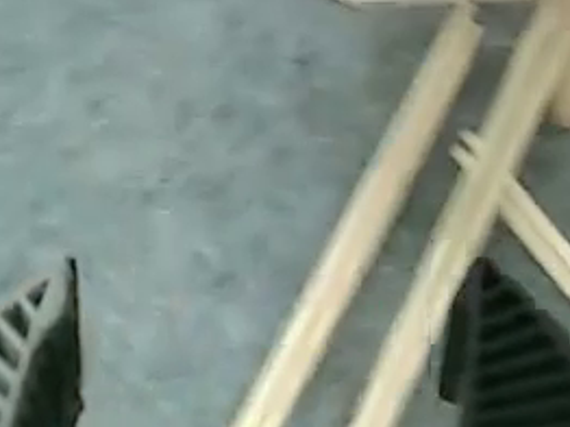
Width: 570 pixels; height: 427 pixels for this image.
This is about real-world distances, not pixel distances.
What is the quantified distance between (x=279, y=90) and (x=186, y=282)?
0.07 m

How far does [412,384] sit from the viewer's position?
0.30 meters

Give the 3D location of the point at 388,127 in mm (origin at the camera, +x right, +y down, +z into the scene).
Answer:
(32, -27, 312)

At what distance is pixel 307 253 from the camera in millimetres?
305

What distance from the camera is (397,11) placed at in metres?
0.32

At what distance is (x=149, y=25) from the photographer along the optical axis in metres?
0.32

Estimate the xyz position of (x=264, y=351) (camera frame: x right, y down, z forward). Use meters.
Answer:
(-0.006, 0.042, 0.299)

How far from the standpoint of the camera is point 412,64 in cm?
31.5

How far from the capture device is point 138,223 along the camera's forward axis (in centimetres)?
30.6

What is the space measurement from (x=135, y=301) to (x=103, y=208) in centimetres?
3.2

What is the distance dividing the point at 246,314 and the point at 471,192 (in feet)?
0.25

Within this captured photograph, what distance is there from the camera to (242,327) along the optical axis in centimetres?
30.1

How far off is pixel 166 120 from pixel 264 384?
8.8cm

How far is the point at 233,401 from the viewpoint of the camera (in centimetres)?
29.6

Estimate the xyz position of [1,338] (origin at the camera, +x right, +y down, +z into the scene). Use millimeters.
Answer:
(-33, 15, 113)

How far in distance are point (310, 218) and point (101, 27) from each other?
93 millimetres

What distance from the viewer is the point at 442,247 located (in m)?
0.30

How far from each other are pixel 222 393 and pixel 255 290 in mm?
32
